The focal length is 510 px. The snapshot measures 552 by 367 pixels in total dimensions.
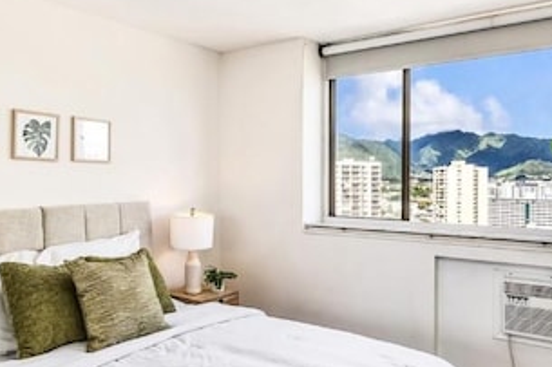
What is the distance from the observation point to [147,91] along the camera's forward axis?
3583 mm

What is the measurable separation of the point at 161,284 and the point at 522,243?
208 centimetres

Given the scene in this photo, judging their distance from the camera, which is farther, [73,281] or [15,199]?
[15,199]

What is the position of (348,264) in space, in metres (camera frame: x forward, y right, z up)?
(3.55, 0.49, -0.57)

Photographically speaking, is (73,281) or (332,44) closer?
(73,281)

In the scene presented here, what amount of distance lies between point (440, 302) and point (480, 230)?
54 cm

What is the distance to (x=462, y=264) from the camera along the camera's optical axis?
322 centimetres

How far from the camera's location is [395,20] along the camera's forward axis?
3.40 m

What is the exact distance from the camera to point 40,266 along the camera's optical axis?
7.77ft

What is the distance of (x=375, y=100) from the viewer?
3.91m

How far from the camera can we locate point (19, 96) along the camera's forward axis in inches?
111

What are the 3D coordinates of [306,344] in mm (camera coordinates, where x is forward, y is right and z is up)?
(2411, 139, -763)

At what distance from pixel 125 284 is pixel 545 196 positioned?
2.52m

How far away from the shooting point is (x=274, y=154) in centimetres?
391

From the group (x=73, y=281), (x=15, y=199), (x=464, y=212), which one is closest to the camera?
(x=73, y=281)

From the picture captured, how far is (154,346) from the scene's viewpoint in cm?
231

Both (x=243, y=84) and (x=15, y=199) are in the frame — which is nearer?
(x=15, y=199)

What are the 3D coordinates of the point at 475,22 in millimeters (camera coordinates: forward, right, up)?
(3274, 1241, 1011)

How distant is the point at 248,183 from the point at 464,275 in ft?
5.60

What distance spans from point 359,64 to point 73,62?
203 centimetres

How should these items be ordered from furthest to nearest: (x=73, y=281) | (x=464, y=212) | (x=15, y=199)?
(x=464, y=212) → (x=15, y=199) → (x=73, y=281)

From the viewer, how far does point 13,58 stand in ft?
9.12

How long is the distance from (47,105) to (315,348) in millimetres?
2065
